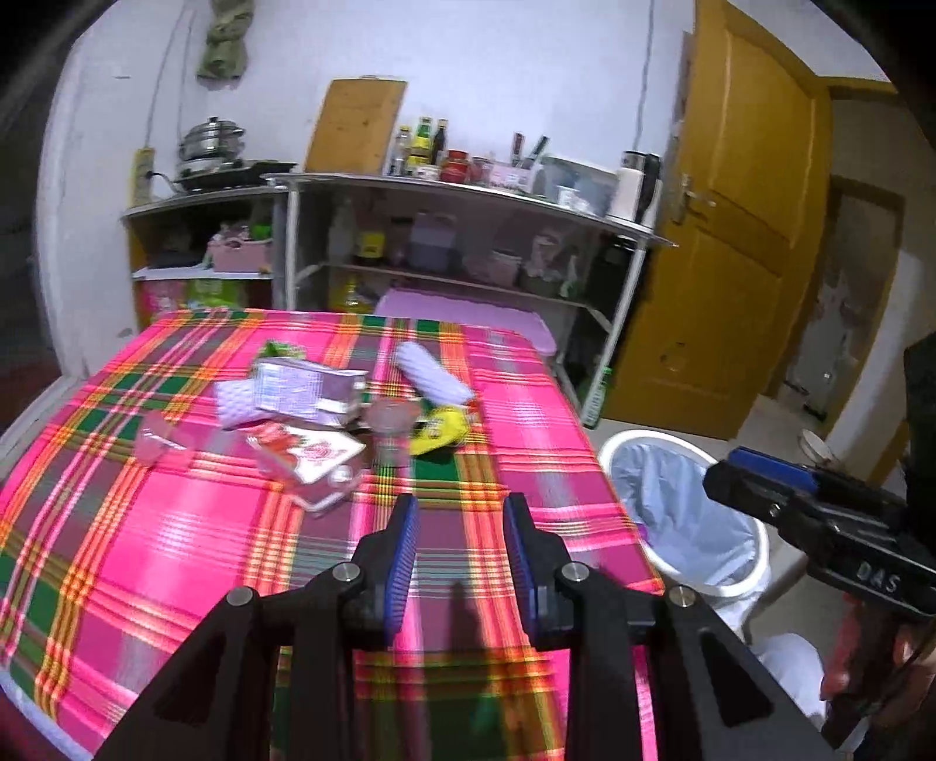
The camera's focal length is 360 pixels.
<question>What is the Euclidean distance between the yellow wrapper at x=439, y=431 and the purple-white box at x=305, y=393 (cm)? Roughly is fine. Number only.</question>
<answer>11</answer>
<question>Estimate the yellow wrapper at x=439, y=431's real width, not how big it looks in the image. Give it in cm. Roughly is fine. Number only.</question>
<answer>5</answer>
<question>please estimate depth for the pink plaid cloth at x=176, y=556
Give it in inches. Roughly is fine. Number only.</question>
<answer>6</answer>
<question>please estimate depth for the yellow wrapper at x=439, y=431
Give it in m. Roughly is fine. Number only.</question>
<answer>0.28</answer>
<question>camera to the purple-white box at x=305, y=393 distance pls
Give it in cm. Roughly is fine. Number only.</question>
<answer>23</answer>
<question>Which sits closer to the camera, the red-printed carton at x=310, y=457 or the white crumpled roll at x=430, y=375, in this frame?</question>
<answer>red-printed carton</answer>
